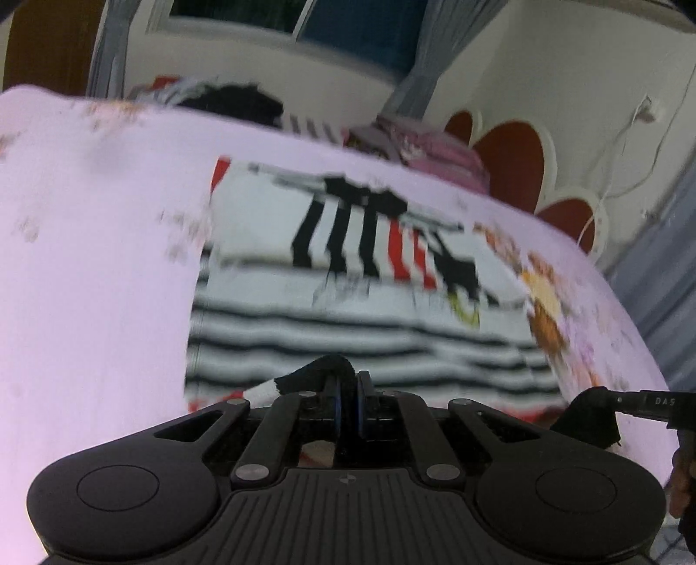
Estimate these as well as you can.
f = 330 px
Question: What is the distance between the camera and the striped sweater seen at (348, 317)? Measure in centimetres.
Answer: 30.8 centimetres, roughly.

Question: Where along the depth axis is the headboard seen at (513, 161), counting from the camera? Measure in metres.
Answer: The camera is 1.388 metres from the headboard seen at (513, 161).

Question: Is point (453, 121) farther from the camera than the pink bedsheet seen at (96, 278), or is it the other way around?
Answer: Point (453, 121) is farther.

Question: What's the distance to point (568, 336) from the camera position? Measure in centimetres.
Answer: 49.3 centimetres, roughly.

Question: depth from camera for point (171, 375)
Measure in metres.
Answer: About 0.199 metres.

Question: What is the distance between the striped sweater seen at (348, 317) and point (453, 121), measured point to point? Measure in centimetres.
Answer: The distance is about 207.2 centimetres.

